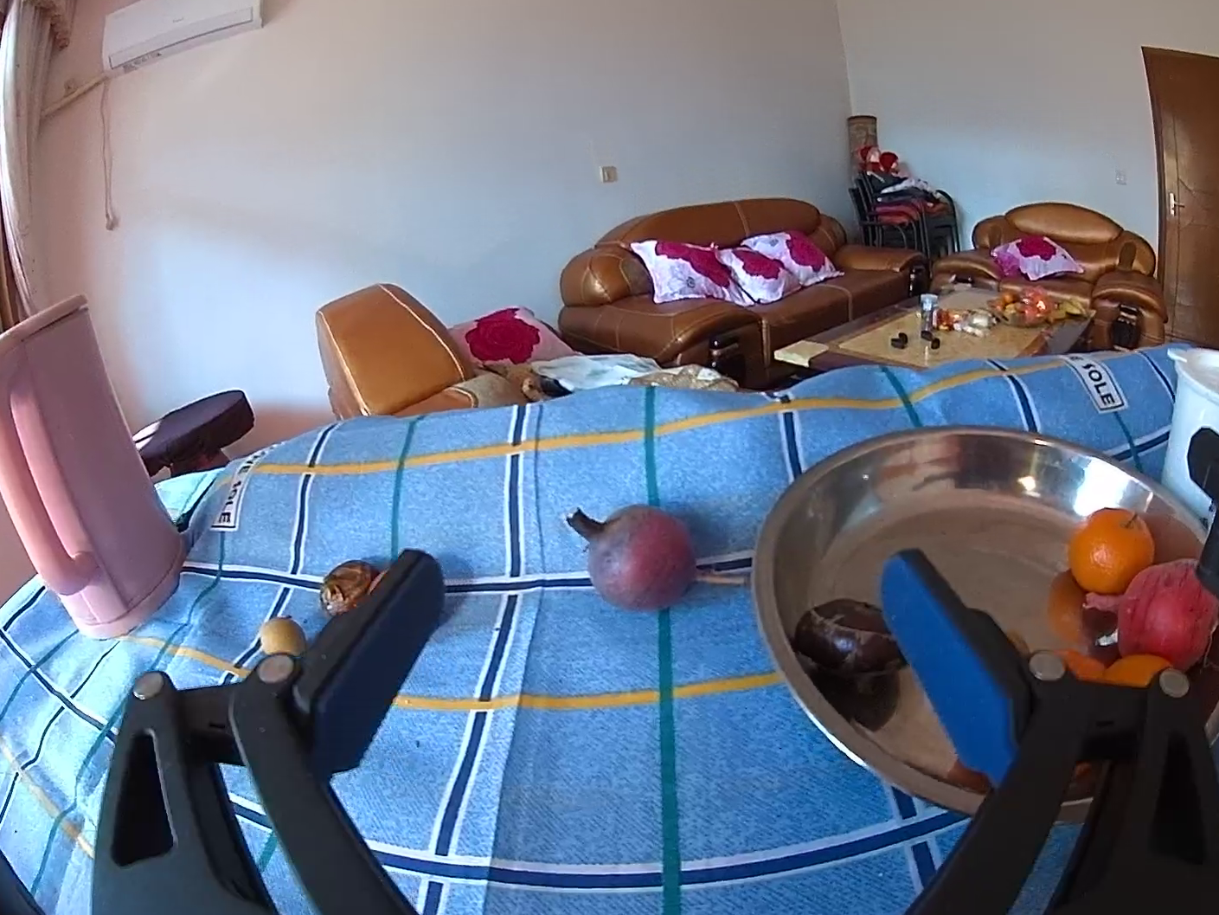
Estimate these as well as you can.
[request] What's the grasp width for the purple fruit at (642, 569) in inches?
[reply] 1.9 in
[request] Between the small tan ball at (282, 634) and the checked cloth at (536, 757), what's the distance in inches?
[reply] 6.1 in
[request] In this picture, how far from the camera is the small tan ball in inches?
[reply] 8.0 in
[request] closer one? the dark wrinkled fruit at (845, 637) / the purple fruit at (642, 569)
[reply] The dark wrinkled fruit
